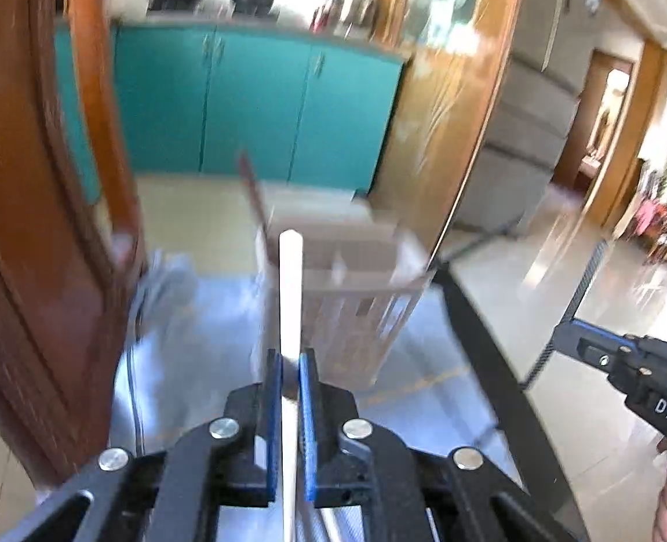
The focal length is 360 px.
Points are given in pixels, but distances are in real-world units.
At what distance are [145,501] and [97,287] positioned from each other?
24.4 centimetres

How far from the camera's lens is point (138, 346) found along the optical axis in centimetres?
33.8

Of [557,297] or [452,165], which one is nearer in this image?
[452,165]

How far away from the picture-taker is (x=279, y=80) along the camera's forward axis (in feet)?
4.49

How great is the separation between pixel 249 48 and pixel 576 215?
3677 mm

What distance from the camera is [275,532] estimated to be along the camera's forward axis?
0.776ft

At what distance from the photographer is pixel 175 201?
1.40 m

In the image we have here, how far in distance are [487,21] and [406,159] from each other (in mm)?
709

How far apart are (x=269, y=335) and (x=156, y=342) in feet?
0.47

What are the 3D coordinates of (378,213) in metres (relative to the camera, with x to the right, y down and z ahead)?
(0.223, -0.285, 1.743)

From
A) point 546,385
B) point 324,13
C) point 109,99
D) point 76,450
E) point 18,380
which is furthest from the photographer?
point 324,13

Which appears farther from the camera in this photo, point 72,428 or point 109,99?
point 109,99

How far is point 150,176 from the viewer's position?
149.0cm

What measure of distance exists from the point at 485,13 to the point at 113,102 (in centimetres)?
121.1

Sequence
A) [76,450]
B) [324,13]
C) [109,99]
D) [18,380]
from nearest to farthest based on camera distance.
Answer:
[18,380], [76,450], [109,99], [324,13]

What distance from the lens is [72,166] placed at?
20.2 cm

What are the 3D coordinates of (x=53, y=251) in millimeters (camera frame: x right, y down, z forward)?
(-181, -13, 180)

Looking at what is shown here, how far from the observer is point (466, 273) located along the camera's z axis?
5.098 ft

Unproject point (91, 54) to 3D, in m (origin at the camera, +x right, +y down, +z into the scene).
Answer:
(-0.213, -0.201, 0.224)

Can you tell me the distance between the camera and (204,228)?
129.3 centimetres

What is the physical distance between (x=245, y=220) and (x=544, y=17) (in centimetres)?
179.0

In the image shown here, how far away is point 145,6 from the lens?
4.219 ft
